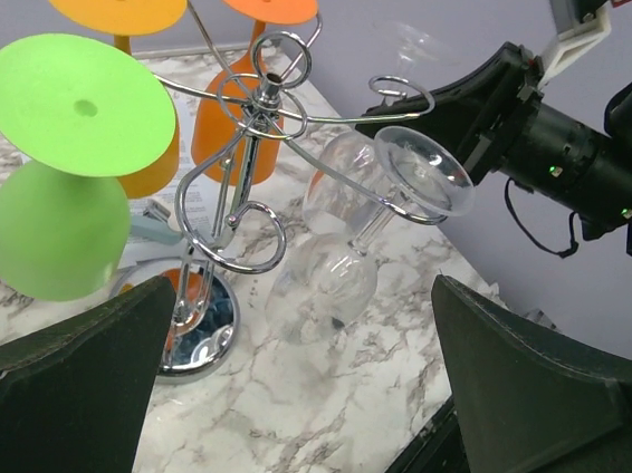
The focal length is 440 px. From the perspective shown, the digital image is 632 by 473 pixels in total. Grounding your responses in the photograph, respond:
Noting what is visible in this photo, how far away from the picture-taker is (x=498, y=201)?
0.739 meters

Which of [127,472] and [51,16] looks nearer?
[127,472]

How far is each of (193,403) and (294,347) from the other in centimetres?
13.6

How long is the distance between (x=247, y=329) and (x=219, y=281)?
0.219 ft

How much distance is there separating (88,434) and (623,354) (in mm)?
819

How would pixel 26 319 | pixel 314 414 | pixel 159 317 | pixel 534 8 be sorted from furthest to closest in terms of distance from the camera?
pixel 534 8 > pixel 314 414 > pixel 26 319 > pixel 159 317

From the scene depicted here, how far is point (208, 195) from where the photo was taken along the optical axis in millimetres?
614

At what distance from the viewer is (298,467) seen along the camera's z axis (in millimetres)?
465

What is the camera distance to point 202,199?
1.993 feet

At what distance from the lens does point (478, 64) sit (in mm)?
681

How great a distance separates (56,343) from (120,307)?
0.96 inches

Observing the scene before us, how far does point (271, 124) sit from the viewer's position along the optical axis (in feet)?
0.872

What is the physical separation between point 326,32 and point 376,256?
47.5 centimetres

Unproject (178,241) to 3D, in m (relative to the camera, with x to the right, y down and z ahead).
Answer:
(-0.172, 0.006, 0.550)

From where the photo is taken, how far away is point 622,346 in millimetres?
687

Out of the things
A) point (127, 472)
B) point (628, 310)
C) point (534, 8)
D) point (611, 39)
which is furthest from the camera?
point (628, 310)

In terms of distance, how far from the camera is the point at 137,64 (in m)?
0.220

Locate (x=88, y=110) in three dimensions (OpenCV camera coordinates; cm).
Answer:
(-10.2, -5.6, 19.5)

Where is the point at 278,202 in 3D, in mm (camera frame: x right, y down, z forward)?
(-56, -52, 665)

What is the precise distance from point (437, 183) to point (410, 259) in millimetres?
464

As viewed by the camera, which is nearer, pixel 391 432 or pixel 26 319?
pixel 26 319

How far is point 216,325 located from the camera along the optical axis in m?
0.493

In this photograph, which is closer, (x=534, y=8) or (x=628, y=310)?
(x=534, y=8)
